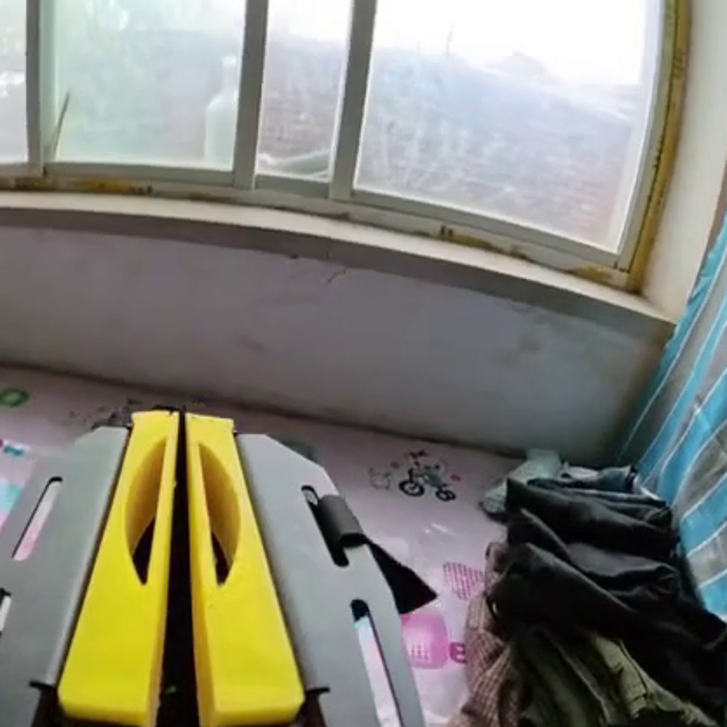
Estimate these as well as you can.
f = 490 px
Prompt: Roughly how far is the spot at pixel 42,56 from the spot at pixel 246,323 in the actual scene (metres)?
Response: About 0.942 metres, straight-line.

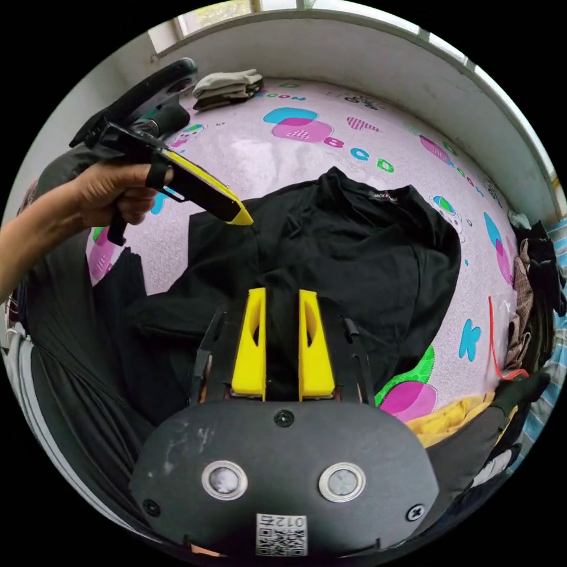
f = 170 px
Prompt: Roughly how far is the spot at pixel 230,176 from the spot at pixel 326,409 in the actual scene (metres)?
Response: About 0.364 metres, straight-line.

